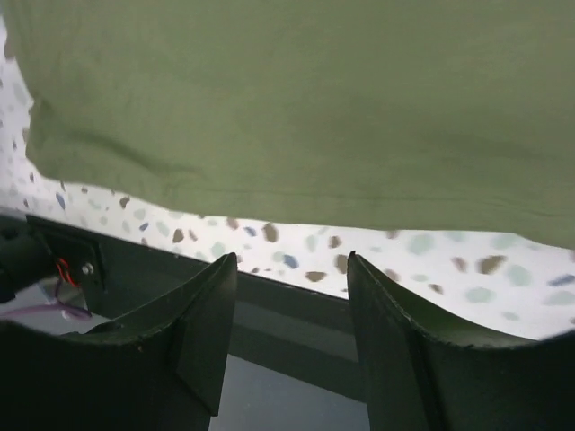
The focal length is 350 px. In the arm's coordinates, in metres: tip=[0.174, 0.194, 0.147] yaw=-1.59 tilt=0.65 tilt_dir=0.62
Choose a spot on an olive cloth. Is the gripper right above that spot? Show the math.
Olive cloth: pixel (375, 114)
Where the gripper would land: (368, 183)
Error right in the picture: about 0.002 m
Error up in the picture: about 0.051 m
Picture right, in the arm's axes = (cos(yaw), sin(yaw)) = (cos(-1.59), sin(-1.59)) = (-0.019, -1.000)
Picture up, in the arm's axes = (-sin(yaw), cos(yaw)) = (1.000, -0.019)
Move = error right * picture right + error up * picture up = 0.002 * (-0.019, -1.000) + 0.051 * (1.000, -0.019) = (0.051, -0.003) m
Goal = tip + move = (0.174, 0.194) + (0.051, -0.003) = (0.225, 0.191) m
Distance to move = sqrt(0.051^2 + (-0.003)^2) = 0.051 m
Lined up (within 0.02 m)? 0.051 >= 0.02, so no
